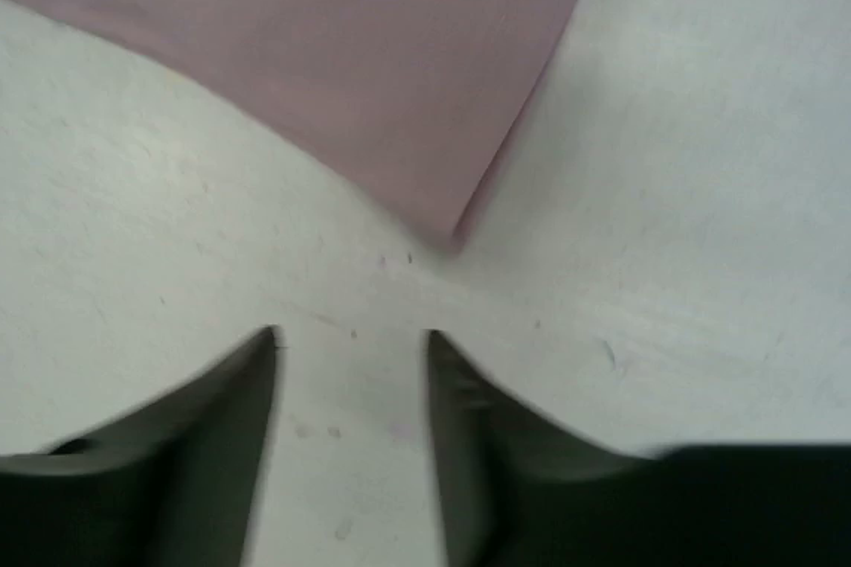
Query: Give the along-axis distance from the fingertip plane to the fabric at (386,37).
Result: 4.3in.
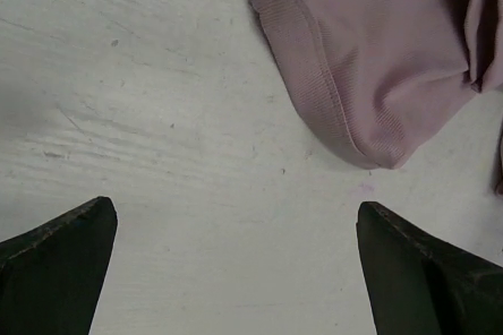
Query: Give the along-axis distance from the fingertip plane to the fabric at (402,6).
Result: 6.1in.
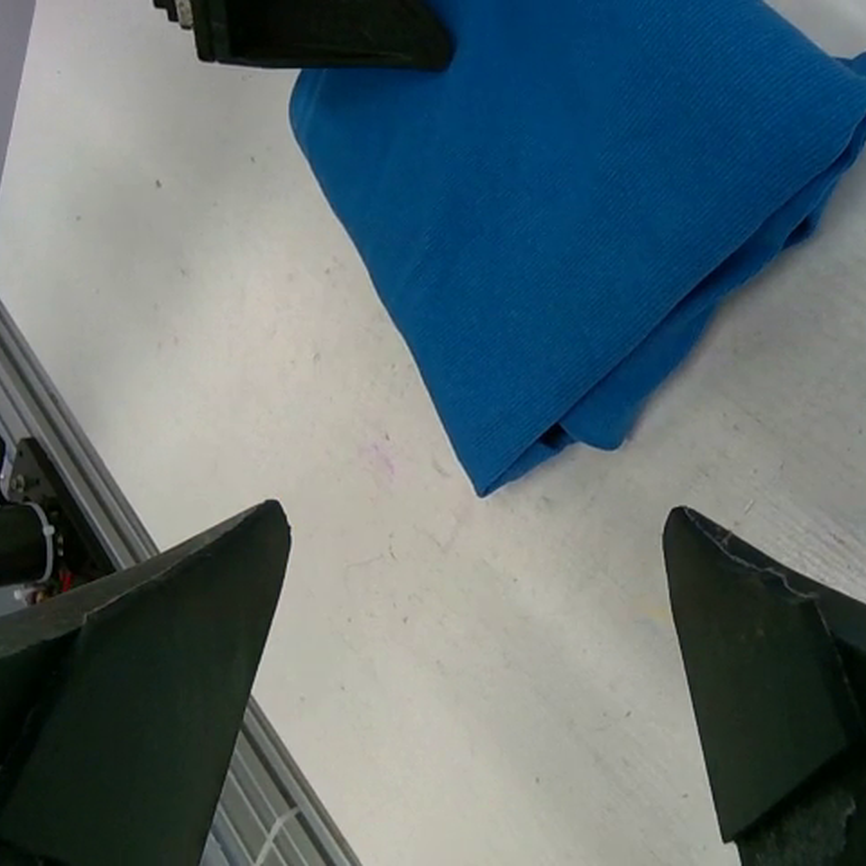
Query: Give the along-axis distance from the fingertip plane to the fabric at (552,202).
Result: 5.5in.
